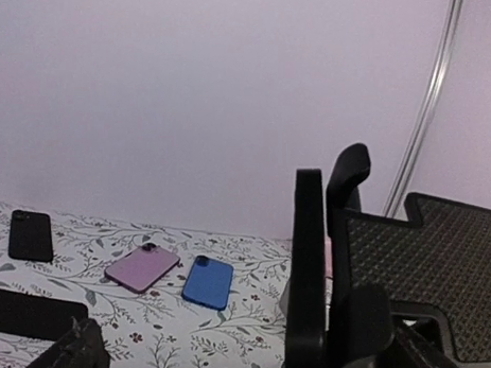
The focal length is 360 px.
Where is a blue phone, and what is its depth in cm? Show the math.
Location: (209, 280)
Opposite edges: (189, 276), (229, 289)
Apparent size = √((229 − 189)² + (289 − 276)²) = 42 px
Actual size ≈ 6.9 cm
Depth = focal length × actual size / apparent size = 360 × 6.9 / 42 = 59.1 cm
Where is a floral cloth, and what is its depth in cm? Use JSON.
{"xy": [186, 358], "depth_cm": 38.8}
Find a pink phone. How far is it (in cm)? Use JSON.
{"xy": [148, 263], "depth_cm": 56.0}
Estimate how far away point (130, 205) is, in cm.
68.9
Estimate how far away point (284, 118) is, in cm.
76.9
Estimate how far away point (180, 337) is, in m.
0.423
